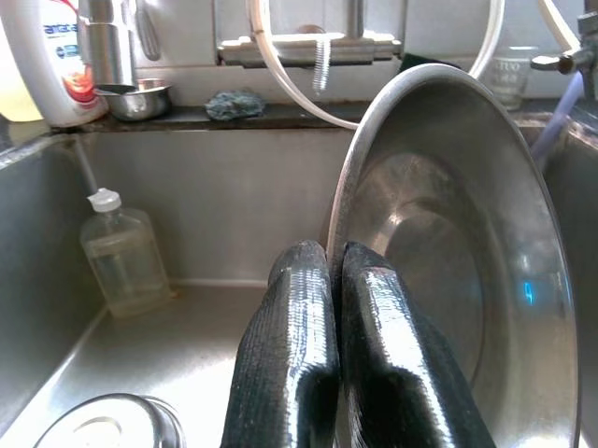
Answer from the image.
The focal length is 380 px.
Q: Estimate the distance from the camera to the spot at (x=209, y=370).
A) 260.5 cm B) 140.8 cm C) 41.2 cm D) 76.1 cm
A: C)
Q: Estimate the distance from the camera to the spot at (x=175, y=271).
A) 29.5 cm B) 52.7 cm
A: B)
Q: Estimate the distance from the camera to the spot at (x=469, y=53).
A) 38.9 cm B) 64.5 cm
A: A)
